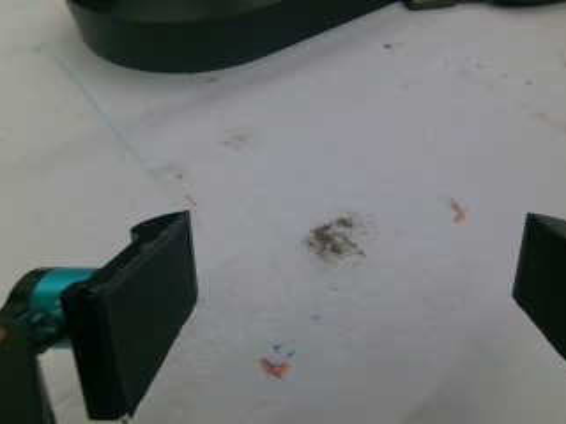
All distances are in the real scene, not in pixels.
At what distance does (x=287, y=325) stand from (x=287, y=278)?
19mm

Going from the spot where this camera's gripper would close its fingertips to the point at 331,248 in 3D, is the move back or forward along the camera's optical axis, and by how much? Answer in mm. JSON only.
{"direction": "forward", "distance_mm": 40}

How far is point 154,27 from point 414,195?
161 millimetres

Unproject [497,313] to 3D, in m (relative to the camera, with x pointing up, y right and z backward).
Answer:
(-0.037, 0.078, -0.132)

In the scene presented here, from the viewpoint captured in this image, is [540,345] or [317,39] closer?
[540,345]

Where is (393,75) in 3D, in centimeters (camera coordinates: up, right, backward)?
(8.3, 6.7, -22.6)

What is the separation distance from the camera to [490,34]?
0.837 ft

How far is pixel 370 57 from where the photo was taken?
0.24m

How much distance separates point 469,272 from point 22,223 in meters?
0.18

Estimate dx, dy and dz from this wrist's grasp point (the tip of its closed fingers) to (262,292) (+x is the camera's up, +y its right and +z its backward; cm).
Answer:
(-2.2, -2.7, -2.9)

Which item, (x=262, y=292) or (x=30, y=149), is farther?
(x=30, y=149)

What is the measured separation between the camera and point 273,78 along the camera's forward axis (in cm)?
22.6

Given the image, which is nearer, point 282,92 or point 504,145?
point 504,145

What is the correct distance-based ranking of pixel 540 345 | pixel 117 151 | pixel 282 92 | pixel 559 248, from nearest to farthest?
pixel 559 248 → pixel 540 345 → pixel 117 151 → pixel 282 92

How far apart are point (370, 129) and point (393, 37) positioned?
0.10 metres

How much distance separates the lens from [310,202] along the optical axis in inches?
6.57

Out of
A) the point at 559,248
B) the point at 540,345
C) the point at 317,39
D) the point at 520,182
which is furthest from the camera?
the point at 317,39

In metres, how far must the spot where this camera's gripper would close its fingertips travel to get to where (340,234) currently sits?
0.04

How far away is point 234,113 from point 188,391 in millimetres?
137

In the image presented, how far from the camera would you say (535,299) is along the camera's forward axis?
3.43 inches

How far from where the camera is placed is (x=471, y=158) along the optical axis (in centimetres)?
18.1

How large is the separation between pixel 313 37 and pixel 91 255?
191mm

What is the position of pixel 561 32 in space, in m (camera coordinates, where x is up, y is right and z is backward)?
(0.128, 0.198, -0.255)

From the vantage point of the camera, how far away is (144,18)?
0.27 meters

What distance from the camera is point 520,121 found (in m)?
0.20

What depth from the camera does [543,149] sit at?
183mm

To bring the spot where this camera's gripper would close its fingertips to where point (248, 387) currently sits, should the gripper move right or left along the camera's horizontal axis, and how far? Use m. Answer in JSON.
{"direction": "left", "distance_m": 0.030}
